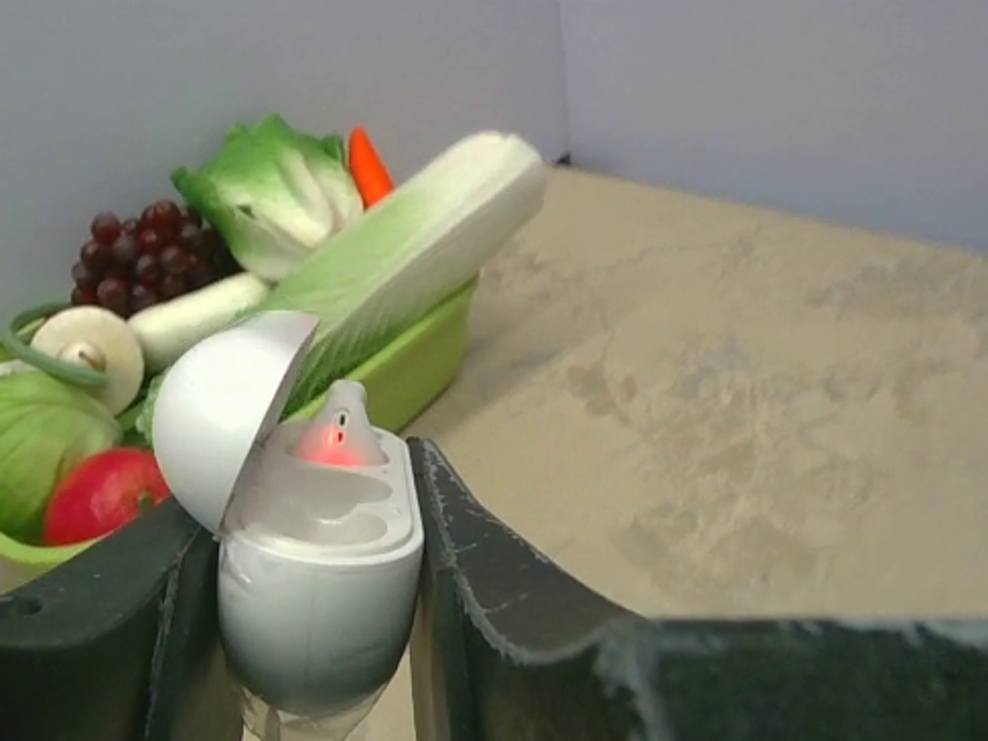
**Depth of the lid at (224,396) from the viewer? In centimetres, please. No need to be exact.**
Around 9 cm.

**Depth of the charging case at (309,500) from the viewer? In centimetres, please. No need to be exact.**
Around 11 cm.

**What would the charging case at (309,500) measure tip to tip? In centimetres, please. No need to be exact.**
Around 5 cm.

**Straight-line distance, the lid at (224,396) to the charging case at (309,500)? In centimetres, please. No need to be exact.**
Around 2 cm.

